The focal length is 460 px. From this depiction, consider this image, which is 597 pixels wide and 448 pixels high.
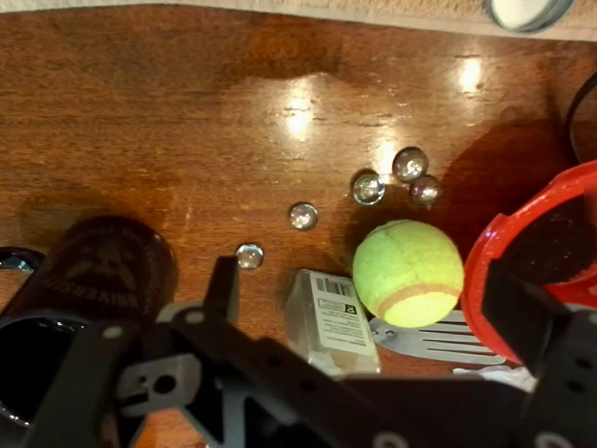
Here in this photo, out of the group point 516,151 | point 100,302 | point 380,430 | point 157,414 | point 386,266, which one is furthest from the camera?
point 157,414

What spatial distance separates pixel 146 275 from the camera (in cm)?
24.7

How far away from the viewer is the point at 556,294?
320mm

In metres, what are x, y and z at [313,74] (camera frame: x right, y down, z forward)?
(0.008, -0.081, 0.249)

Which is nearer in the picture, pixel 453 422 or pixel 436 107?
pixel 453 422

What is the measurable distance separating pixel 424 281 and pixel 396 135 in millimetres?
86

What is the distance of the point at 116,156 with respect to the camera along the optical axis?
26.1 cm

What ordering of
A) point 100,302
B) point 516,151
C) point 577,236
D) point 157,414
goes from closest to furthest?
point 100,302 → point 516,151 → point 577,236 → point 157,414

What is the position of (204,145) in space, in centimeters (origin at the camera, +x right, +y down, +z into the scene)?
(-5.5, -4.6, 26.2)

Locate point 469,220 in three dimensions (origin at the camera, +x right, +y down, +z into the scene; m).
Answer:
(0.109, -0.002, 0.300)

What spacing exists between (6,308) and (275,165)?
0.516ft

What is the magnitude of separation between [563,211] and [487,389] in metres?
0.236

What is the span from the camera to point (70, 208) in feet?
0.898

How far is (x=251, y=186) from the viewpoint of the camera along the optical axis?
0.907ft

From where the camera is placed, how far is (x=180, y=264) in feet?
0.979

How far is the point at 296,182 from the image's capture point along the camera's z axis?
27.7 centimetres

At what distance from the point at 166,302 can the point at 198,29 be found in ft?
0.496

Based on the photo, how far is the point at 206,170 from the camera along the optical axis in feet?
0.883

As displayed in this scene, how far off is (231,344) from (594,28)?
257 millimetres

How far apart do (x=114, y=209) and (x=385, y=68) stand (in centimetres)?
17.9

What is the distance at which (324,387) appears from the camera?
0.276ft

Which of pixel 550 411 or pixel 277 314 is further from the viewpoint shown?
pixel 277 314

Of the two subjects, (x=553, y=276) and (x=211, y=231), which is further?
(x=553, y=276)
